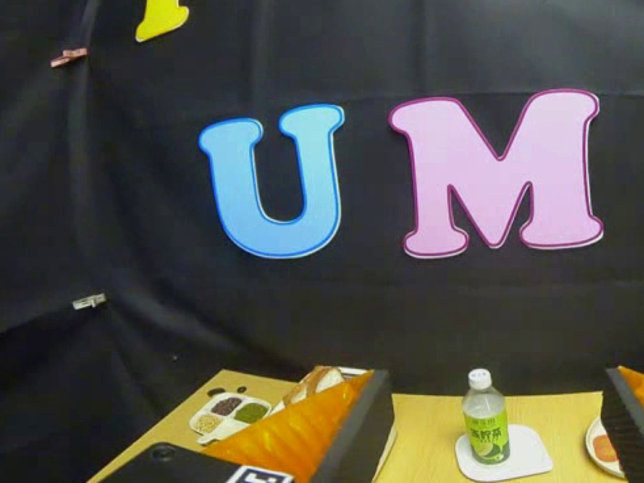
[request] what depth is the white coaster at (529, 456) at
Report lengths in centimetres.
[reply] Somewhere near 52.2 centimetres.
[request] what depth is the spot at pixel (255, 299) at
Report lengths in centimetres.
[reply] Somewhere near 95.6 centimetres.
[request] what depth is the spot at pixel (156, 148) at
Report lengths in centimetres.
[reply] Somewhere near 96.9 centimetres.
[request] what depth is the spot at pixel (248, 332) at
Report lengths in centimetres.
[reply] Somewhere near 99.9 centimetres.
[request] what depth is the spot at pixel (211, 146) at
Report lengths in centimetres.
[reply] Somewhere near 89.3 centimetres.
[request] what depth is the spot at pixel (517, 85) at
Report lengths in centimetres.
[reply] Somewhere near 60.8 centimetres.
